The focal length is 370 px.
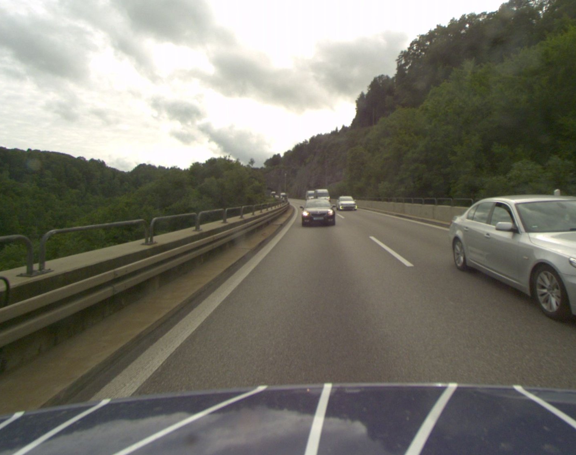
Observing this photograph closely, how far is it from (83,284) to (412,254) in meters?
7.81

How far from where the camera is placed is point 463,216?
23.3 ft

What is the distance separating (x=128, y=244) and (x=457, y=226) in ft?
277

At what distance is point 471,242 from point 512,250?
101cm

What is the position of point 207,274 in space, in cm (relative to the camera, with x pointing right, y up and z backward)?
(-165, -96, -815)

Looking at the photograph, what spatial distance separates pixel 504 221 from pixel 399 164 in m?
37.5

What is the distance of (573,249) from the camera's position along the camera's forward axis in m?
4.68

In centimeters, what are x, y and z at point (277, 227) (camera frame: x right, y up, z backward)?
(-41, 4, -1909)

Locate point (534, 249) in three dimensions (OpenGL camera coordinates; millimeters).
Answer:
(3643, -325, -5103)

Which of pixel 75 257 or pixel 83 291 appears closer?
pixel 83 291

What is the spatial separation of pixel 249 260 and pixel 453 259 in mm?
5348

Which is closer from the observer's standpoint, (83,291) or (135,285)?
(83,291)

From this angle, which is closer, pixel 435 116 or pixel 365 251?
pixel 365 251

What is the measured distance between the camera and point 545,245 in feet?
17.1

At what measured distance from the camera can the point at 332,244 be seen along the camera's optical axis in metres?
12.8

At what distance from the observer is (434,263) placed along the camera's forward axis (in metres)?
8.36

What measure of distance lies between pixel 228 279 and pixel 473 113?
3088cm

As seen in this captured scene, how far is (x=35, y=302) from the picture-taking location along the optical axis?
3.76 metres

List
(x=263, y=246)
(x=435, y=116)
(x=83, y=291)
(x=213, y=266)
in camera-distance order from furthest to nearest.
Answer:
(x=435, y=116)
(x=263, y=246)
(x=213, y=266)
(x=83, y=291)

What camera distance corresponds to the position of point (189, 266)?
720 centimetres

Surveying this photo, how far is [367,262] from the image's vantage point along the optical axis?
913 centimetres

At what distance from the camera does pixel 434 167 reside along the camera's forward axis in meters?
38.5

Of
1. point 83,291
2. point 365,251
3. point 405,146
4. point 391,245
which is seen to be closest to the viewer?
point 83,291
